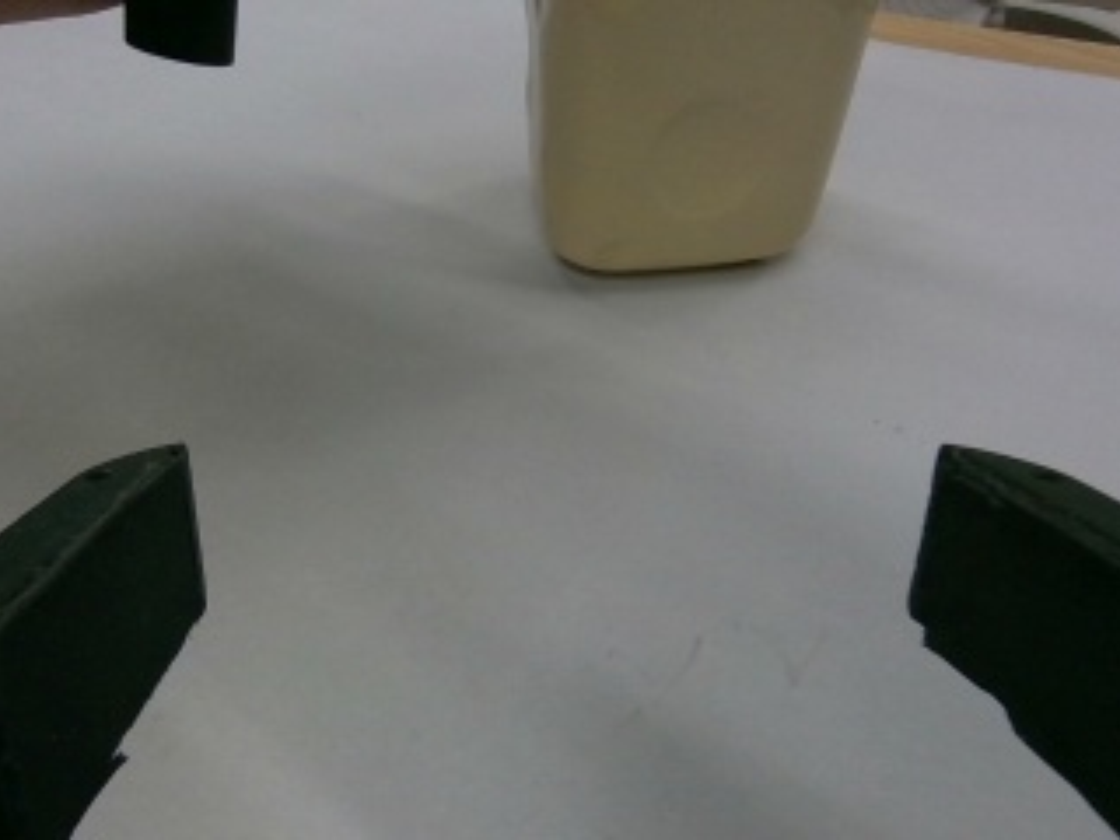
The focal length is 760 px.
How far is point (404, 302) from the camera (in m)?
0.234
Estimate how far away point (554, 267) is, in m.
0.241
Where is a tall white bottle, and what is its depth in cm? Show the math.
Pixel: (691, 92)
Edges: (533, 136), (838, 136)
Size in pixels = 838 - 533 = 305 px
Actual size ≈ 8.1 cm
Depth = focal length · actual size / size in pixels = 760 · 8.1 / 305 = 20.2 cm
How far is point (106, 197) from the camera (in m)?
0.293
